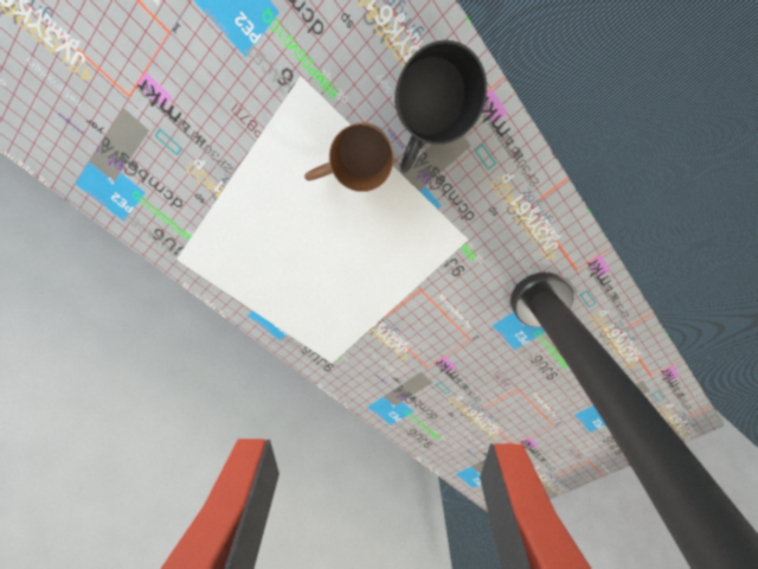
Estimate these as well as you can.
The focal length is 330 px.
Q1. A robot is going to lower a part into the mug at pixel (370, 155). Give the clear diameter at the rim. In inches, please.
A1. ~2.7 in.

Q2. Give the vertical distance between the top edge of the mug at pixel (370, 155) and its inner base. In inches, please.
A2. ~2.9 in.

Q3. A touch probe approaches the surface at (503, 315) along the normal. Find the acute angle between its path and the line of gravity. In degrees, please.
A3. ~0°.

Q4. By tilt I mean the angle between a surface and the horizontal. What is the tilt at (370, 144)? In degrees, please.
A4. ~0°.

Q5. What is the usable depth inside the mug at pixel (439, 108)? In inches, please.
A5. ~3.3 in.

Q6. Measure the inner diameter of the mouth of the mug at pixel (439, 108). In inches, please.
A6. ~3.3 in.

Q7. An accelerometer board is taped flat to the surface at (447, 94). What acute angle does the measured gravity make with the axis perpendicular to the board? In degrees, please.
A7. ~0°.

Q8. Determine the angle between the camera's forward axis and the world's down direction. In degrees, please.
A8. ~28°.

